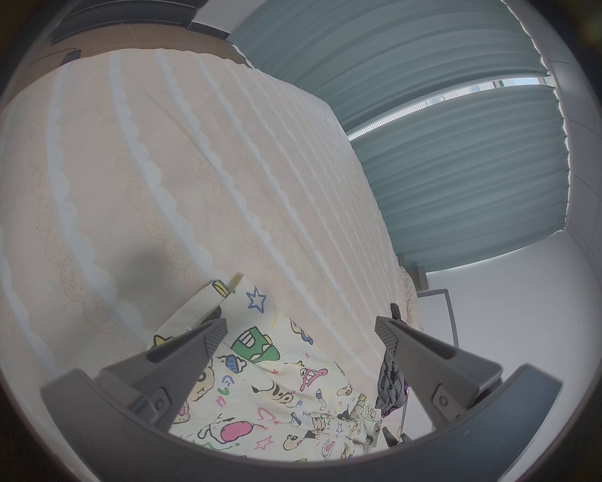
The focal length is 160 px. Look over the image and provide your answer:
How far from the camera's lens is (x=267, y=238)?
7.98 inches

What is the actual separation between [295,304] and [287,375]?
0.293ft

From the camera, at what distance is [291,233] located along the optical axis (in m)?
0.241

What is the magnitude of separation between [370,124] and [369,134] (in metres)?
0.096

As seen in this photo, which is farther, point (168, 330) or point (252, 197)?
point (252, 197)

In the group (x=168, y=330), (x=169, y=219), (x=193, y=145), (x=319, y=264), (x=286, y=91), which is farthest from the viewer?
(x=286, y=91)

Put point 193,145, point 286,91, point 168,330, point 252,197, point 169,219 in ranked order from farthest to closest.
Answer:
point 286,91 → point 252,197 → point 193,145 → point 169,219 → point 168,330

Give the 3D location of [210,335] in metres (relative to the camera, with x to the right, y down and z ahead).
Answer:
(-0.049, 0.052, 0.074)

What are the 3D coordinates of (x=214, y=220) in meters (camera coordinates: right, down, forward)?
(-0.085, -0.020, 0.150)

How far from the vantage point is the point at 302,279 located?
235mm

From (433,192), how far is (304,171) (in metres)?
1.514

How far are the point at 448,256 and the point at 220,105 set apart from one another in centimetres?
227.6

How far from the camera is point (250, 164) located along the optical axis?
0.208 metres

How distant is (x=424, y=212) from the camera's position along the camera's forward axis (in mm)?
1341

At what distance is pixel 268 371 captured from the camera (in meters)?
0.133

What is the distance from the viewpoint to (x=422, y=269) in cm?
165.5

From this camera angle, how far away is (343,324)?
0.297 meters

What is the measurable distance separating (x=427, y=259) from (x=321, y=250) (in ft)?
6.601

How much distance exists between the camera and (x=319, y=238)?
11.93 inches

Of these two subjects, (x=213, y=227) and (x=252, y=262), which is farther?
(x=252, y=262)

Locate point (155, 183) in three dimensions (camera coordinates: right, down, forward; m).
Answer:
(-0.126, -0.050, 0.108)

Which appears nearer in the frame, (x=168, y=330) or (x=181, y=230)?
(x=168, y=330)

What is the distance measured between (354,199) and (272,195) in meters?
0.460
